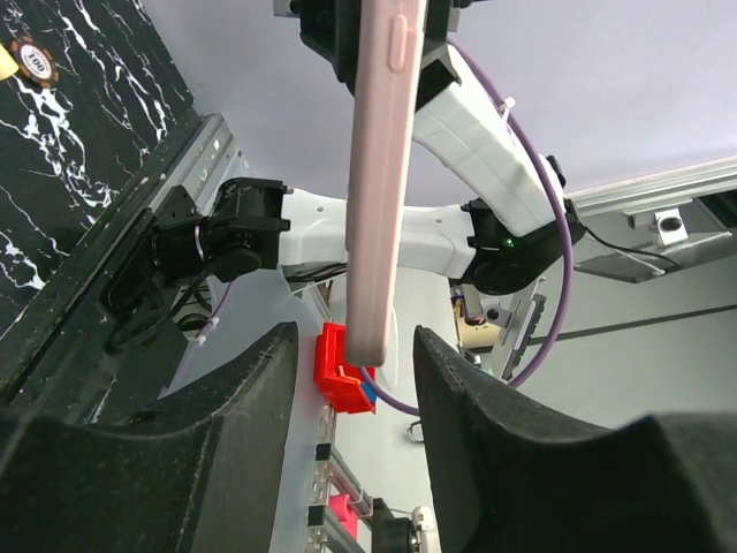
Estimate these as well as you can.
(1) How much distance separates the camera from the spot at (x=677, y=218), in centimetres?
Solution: It's about 70.0 centimetres away.
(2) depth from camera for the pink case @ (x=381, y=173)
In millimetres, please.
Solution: 105 millimetres or so.
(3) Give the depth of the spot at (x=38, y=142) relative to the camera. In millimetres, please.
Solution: Roughly 361 millimetres.
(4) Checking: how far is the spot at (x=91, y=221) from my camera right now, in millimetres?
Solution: 400 millimetres or so.
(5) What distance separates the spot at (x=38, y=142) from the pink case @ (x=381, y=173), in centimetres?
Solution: Roughly 38.0 centimetres in a straight line.
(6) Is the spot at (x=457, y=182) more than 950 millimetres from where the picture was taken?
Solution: No
